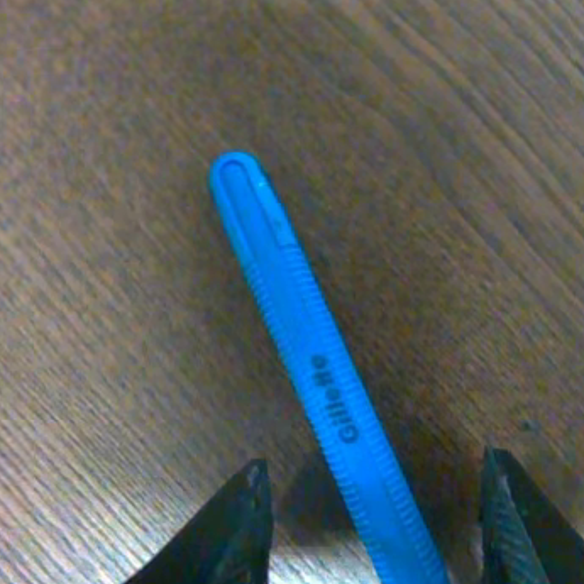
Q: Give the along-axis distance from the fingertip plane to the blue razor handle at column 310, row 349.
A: Roughly 7 mm.
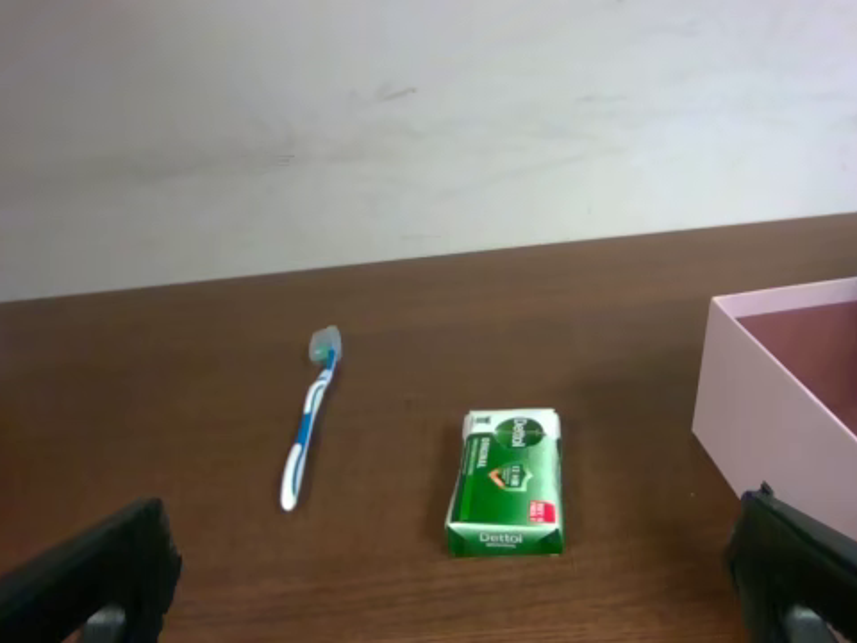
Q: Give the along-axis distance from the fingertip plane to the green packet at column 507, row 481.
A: Roughly 157 mm.
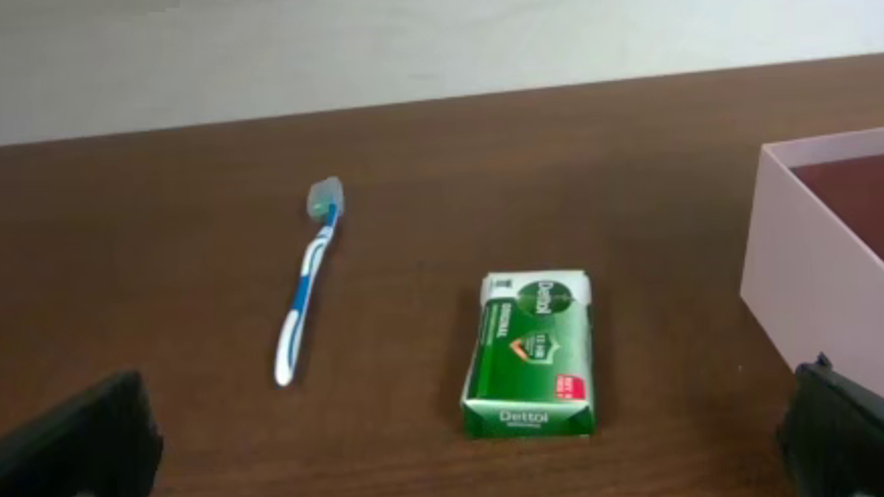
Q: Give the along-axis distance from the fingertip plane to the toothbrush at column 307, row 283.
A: Roughly 249 mm.
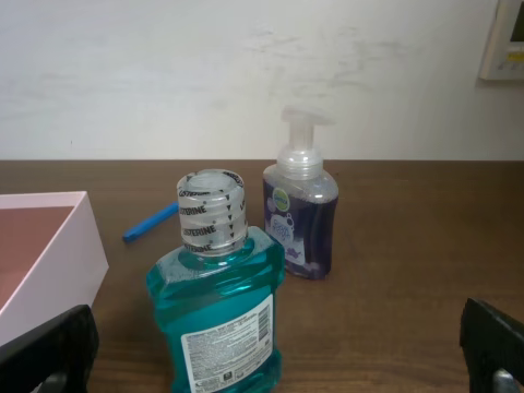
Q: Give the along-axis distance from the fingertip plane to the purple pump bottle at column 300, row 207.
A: Roughly 216 mm.
